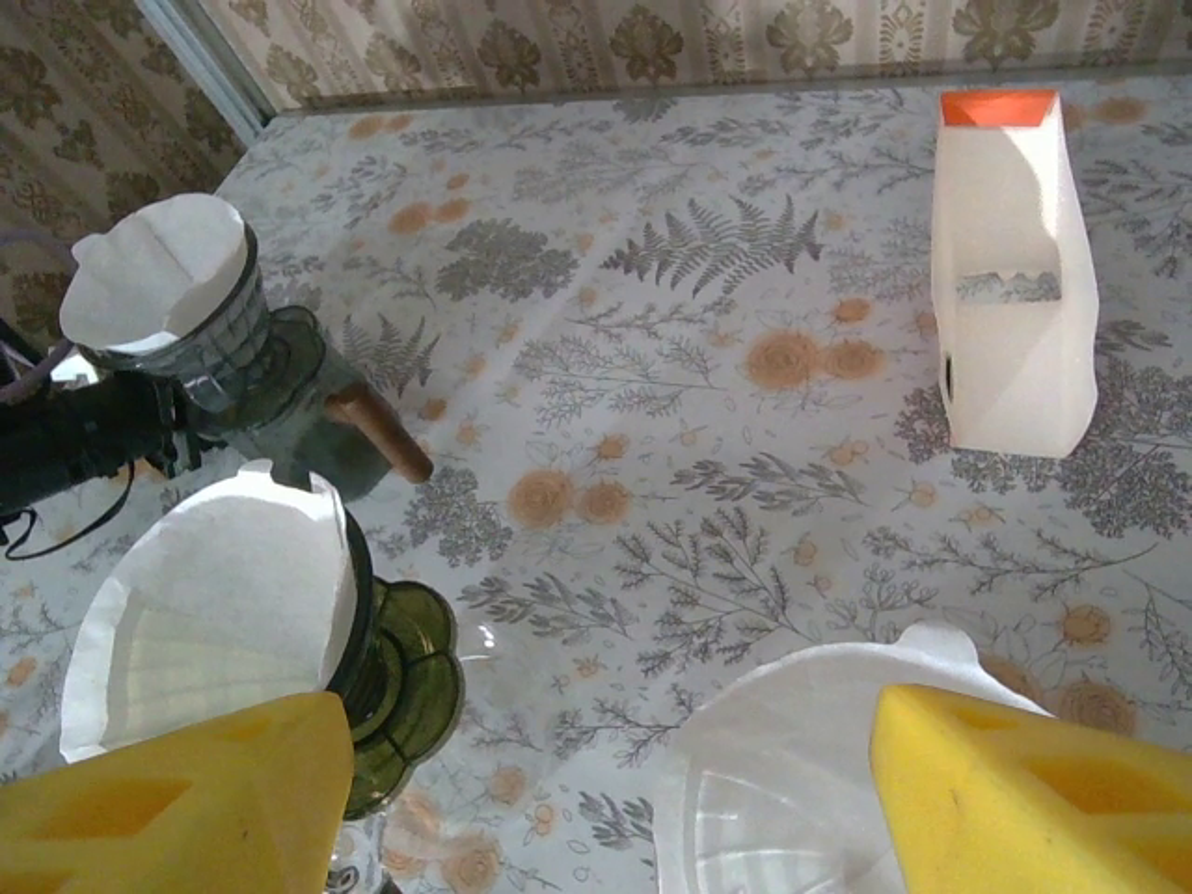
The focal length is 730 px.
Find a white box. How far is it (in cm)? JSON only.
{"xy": [1006, 261], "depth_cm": 43.0}
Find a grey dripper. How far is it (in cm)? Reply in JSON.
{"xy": [252, 364], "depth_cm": 39.9}
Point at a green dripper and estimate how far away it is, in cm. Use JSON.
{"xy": [401, 680], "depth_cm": 28.2}
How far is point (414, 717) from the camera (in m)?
0.27
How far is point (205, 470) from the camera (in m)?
0.54
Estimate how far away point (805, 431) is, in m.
0.42
